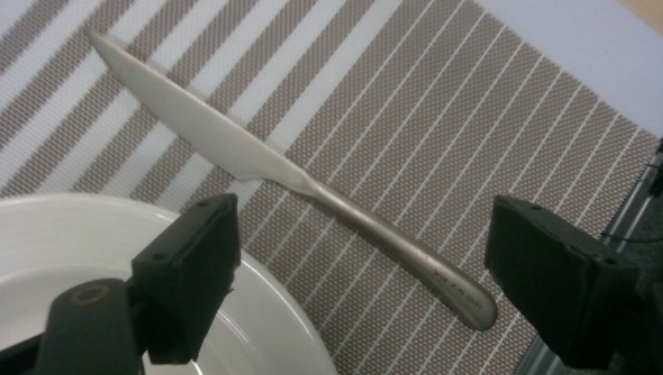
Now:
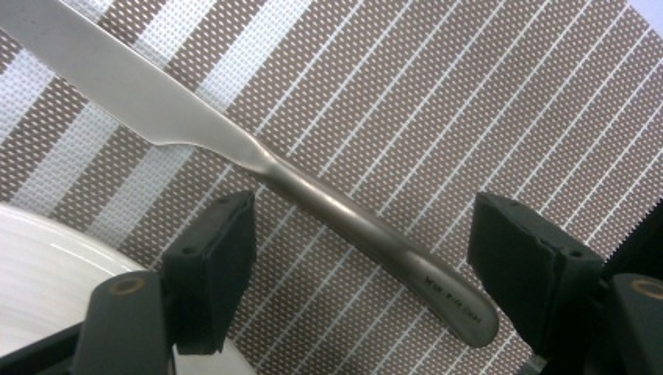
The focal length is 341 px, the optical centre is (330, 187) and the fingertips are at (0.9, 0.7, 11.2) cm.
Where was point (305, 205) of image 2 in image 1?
[341, 218]
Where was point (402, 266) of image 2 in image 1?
[415, 263]
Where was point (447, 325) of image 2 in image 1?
[457, 314]
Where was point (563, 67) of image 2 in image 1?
[526, 108]
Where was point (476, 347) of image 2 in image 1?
[482, 332]
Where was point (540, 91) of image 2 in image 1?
[511, 125]
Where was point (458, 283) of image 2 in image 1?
[460, 276]
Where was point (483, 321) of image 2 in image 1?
[484, 306]
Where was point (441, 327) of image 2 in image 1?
[452, 315]
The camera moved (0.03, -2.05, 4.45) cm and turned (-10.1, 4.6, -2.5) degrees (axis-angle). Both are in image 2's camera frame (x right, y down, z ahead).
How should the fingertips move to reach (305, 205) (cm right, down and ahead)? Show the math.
In image 1: (341, 218)
Lens distortion: small
With the camera's turn undone = (341, 218) rotated by (10.1, -4.6, 2.5) degrees = (313, 158)
Disparity in y = 158 - 205 = -47 px
Pixels from centre = 158 - 187 = -29 px
Depth = (focal length * move down - pixels from centre * move ahead) / disparity = (341 * (-2.05) - (-29) * 4.45) / (-47) = (-699.05 - (-129.05)) / (-47) = -570 / (-47) = 12.1 cm
Right of the camera = (x - centre x) * depth / focal length = (305 - 330) * 12.1 / 341 = -0.9 cm
Down from the camera = (y - centre y) * depth / focal length = (205 - 187) * 12.1 / 341 = 0.6 cm
Offset = (right, down, depth) - fingertips = (-0.9, 0.6, 12.1) - (0.9, 0.7, 11.2) = (-1.8, -0.1, 0.9) cm
Between the fingers? maybe
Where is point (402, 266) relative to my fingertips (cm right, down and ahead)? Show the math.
In image 1: (415, 263)
Lens distortion: small
With the camera's turn undone = (415, 263) rotated by (10.1, -4.6, 2.5) degrees = (383, 204)
Disparity in y = 204 - 266 = -62 px
Pixels from centre = 204 - 187 = 17 px
Depth = (focal length * move down - pixels from centre * move ahead) / disparity = (341 * (-2.05) - 17 * 4.45) / (-62) = (-699.05 - 75.65) / (-62) = -774.7 / (-62) = 12.5 cm
Right of the camera = (x - centre x) * depth / focal length = (402 - 330) * 12.5 / 341 = 2.6 cm
Down from the camera = (y - centre y) * depth / focal length = (266 - 187) * 12.5 / 341 = 2.9 cm
Offset = (right, down, depth) - fingertips = (2.6, 2.9, 12.5) - (0.9, 0.7, 11.2) = (1.7, 2.2, 1.3) cm
Between the fingers? no
